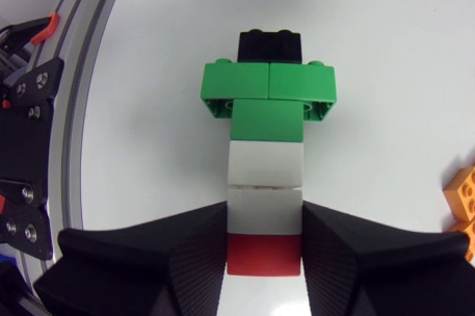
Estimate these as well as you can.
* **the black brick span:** 3 cm
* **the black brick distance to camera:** 12 cm
